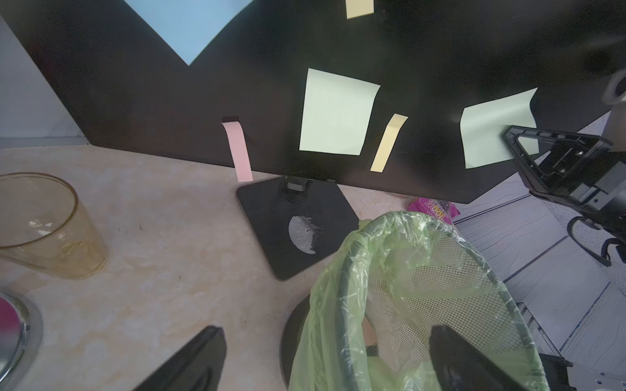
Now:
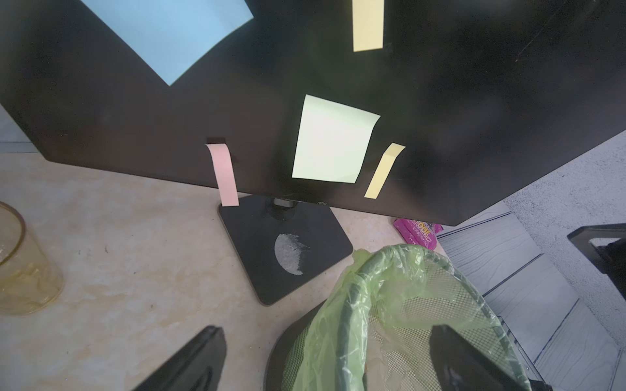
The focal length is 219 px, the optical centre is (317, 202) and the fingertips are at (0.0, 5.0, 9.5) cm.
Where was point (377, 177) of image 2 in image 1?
[382, 149]
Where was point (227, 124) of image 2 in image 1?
[240, 104]
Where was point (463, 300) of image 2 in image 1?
[469, 268]
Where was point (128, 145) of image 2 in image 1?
[156, 127]
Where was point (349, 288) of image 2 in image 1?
[350, 245]
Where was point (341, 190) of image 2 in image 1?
[348, 165]
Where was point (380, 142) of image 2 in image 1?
[382, 113]
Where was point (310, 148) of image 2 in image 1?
[315, 120]
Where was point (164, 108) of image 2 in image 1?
[184, 89]
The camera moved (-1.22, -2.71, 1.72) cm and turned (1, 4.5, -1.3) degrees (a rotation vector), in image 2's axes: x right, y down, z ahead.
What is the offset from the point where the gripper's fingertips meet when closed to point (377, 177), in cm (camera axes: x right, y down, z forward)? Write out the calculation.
In image 1: (382, 149)
Lens distortion: small, but non-square pixels can throw off triangulation
Depth ≈ 27.8 cm
Right of the camera ≈ 7.6 cm
Down from the camera ≈ -3.0 cm
Offset = (right, down, depth) − fingertips = (7.6, -3.0, 27.8) − (0.0, 5.0, 9.5) = (7.6, -8.0, 18.3) cm
Between the fingers? no
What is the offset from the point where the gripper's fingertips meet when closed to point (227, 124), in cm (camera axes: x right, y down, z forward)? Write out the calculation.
In image 1: (240, 104)
Lens distortion: small
With the camera's turn undone = (240, 104) rotated by (-1, -4.5, 1.3) degrees = (223, 104)
Shift in y = 104 − 124 = -20 px
Pixels from centre = 104 − 202 = -98 px
Depth = (focal length × move down − pixels from centre × move ahead) ÷ shift = (219 × (-2.71) − (-98) × 1.72) ÷ (-20) = (-593.49 − (-168.56)) ÷ (-20) = -424.93 ÷ (-20) = 21.2 cm
Right of the camera ≈ -8.8 cm
Down from the camera ≈ -7.1 cm
Offset = (right, down, depth) − fingertips = (-8.8, -7.1, 21.2) − (0.0, 5.0, 9.5) = (-8.8, -12.1, 11.7) cm
Between the fingers? no
